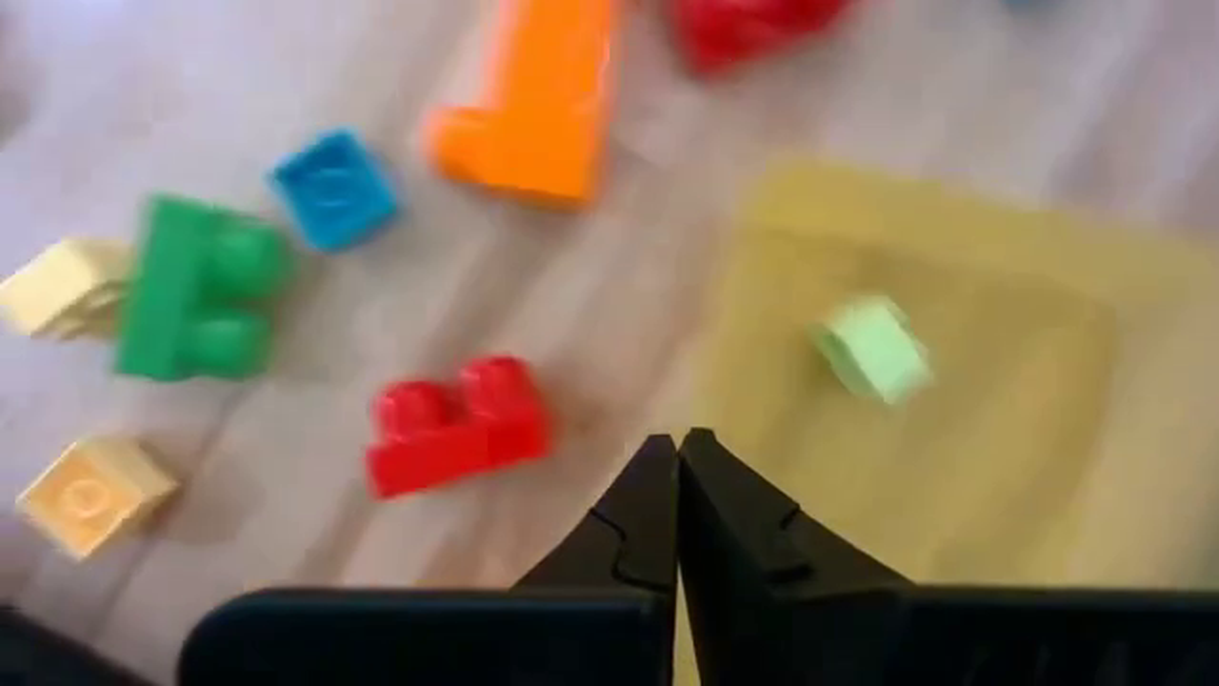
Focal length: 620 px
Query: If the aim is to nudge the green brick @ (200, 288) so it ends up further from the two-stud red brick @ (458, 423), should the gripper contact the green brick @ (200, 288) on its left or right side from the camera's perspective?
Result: right
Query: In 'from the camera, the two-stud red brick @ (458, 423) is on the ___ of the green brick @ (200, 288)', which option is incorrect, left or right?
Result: left
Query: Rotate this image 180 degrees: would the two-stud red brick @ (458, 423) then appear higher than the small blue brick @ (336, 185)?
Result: yes
